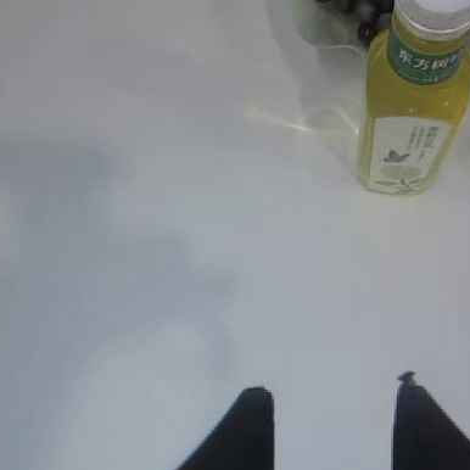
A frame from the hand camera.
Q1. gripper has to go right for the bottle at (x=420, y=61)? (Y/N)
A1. Y.

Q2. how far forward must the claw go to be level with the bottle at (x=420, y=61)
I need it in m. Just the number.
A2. 0.222

